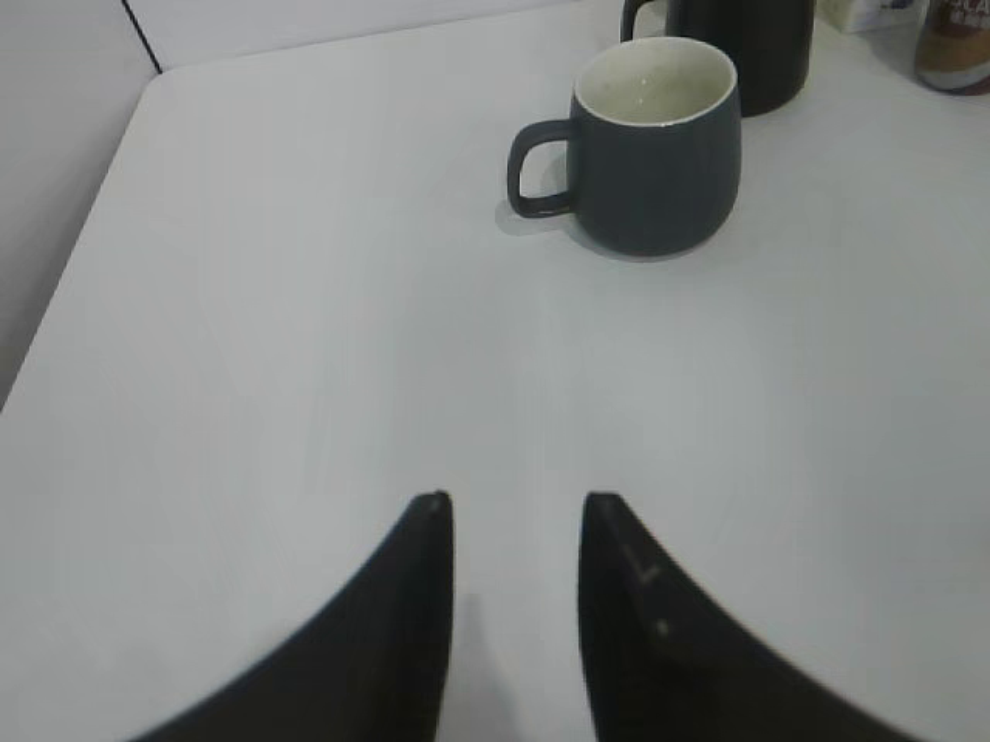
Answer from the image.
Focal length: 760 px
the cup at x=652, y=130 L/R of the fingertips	right
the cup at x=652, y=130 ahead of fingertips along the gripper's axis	10.5in
